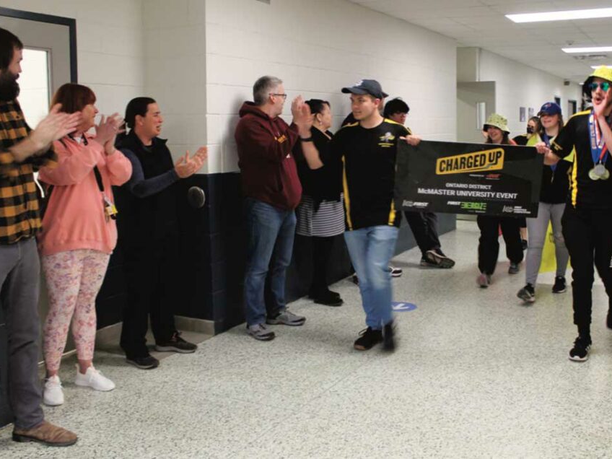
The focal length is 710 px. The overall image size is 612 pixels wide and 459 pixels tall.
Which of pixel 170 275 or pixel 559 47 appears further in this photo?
pixel 559 47

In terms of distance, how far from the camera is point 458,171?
16.0ft

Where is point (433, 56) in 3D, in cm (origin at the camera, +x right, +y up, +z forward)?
(155, 210, 862)

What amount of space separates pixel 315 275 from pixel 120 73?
2.18m

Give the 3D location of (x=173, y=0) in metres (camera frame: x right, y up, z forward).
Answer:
(-0.87, 1.51, 4.74)

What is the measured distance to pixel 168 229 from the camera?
14.3 ft

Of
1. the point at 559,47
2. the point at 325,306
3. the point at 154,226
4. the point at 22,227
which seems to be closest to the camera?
the point at 22,227

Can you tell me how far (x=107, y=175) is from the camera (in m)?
3.86

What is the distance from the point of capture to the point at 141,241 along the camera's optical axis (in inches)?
164

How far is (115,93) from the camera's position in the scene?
15.5ft

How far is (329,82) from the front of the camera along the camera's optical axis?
618cm

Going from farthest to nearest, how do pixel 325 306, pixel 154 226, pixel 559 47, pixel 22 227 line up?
pixel 559 47
pixel 325 306
pixel 154 226
pixel 22 227

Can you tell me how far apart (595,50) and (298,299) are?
26.5 ft

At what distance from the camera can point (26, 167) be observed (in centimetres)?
300

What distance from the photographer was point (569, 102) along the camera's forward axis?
18.6m

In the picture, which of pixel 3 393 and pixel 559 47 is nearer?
pixel 3 393

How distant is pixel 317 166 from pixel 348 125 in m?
0.32

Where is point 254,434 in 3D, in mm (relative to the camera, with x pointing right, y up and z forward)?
(-237, -942, 3292)

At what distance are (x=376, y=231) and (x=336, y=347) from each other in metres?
0.83

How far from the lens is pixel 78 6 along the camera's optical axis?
443 centimetres

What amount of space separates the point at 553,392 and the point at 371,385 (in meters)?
0.97

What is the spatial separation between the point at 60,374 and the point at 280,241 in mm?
1728

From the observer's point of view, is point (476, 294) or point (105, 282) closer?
point (105, 282)
